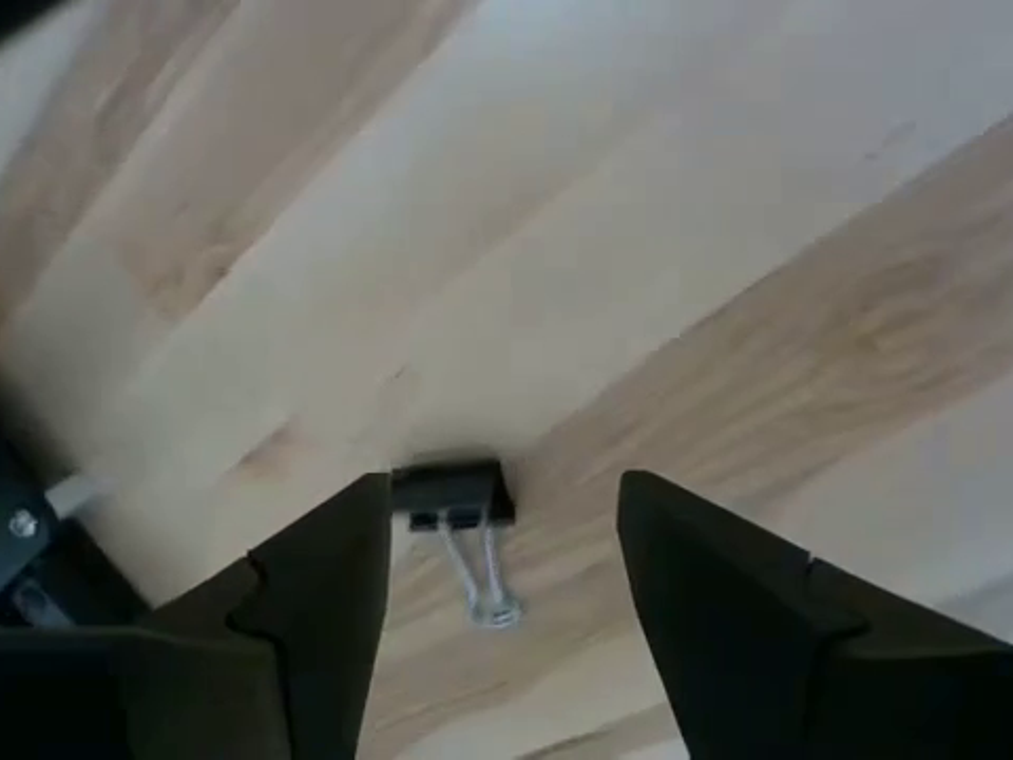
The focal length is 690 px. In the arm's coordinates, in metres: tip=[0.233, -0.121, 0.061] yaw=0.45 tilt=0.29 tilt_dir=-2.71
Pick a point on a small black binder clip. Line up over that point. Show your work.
Small black binder clip: at (456, 507)
Spot straight below the gripper: (571, 368)
Error right in the image ≈ -0.028 m
Error up in the image ≈ -0.039 m
Image right, in the arm's axes = (cos(yaw), sin(yaw)) = (cos(0.45), sin(0.45)) = (0.900, 0.435)
Image up, in the arm's axes = (-sin(yaw), cos(yaw)) = (-0.435, 0.900)
Move = error right × image right + error up × image up = -0.028 × (0.900, 0.435) + (-0.039) × (-0.435, 0.900) = (-0.008, -0.047) m
Goal = tip + move = (0.233, -0.121) + (-0.008, -0.047) = (0.225, -0.168) m
Length of the move = √((-0.008)² + (-0.047)²) = 0.048 m
Lined up before moving (within 0.02 m)? 0.048 ≥ 0.02, so no
